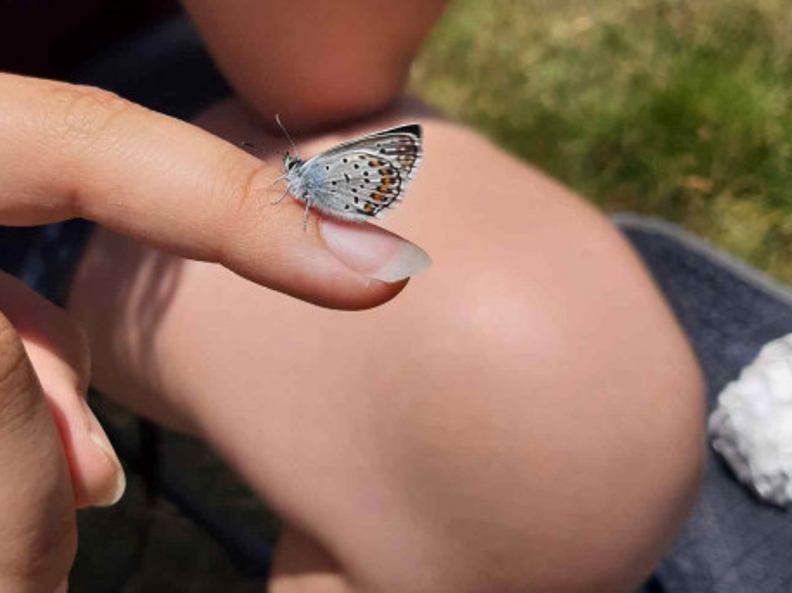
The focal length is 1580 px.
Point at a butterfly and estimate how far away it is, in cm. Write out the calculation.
Location: (355, 175)
Endpoints: (277, 199), (422, 153)
Size in the image = sqrt((422 - 277)^2 + (199 - 153)^2) = 152 px
Actual size ≈ 1.6 cm
Distance from the camera = focal length * actual size / size in the image = 1580 * 1.6 / 152 = 16.6 cm
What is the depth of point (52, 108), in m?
0.160
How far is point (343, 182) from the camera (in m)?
0.166
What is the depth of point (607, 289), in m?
0.198
